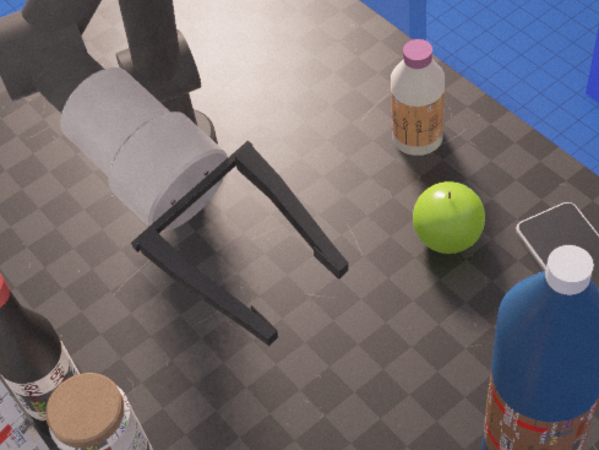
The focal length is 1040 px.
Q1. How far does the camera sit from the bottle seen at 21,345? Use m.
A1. 0.882 metres

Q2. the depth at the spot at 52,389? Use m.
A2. 0.935 metres

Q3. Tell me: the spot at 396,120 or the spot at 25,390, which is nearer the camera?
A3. The spot at 25,390

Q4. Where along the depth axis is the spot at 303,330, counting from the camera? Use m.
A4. 1.052 metres

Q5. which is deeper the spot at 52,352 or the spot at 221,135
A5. The spot at 221,135

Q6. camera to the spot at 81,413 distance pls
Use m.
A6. 0.876 metres

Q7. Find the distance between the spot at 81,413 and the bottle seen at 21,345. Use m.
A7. 0.078 metres

